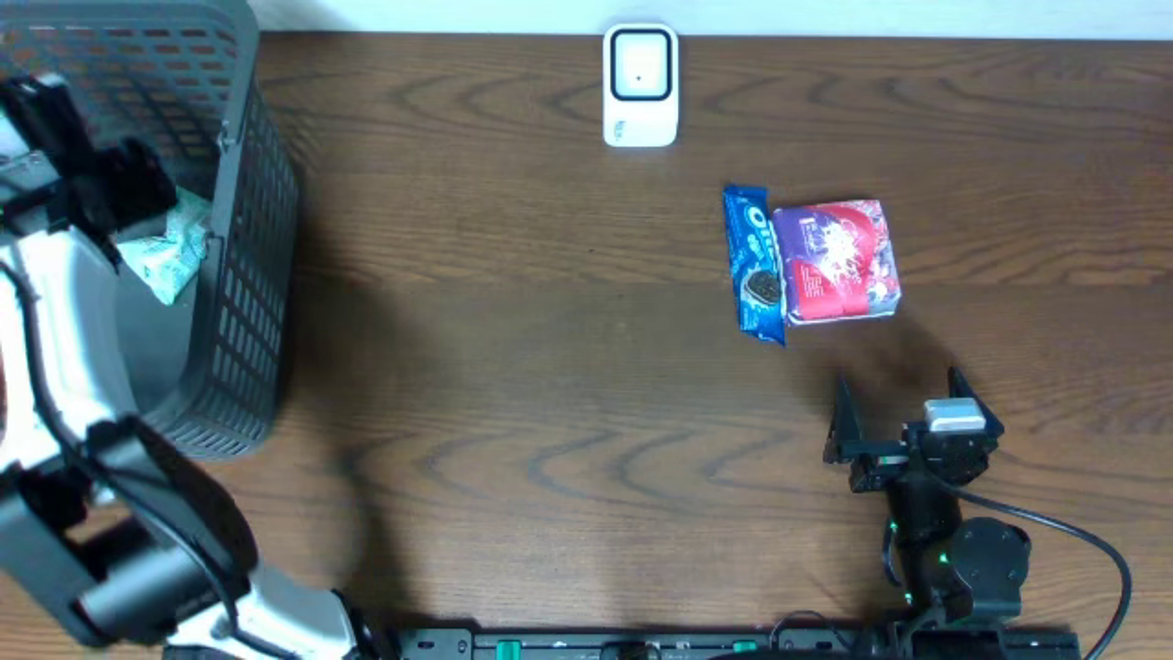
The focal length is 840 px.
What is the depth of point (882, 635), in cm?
70.6
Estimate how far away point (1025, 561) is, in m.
0.591
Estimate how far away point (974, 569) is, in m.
0.590
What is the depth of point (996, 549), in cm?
59.6
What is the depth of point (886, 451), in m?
0.697
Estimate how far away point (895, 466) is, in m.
0.692
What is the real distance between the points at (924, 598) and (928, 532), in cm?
5.1
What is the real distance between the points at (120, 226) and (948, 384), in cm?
74.4
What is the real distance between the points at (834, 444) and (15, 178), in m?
0.651
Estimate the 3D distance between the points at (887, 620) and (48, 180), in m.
0.734
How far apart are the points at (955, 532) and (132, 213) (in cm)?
71.0
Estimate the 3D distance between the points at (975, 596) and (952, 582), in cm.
2.6
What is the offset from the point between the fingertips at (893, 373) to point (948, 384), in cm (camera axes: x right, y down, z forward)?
4.9, 1.0, -0.2
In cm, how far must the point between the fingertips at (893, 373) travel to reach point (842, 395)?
6.1
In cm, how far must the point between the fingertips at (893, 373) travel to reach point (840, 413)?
7.7
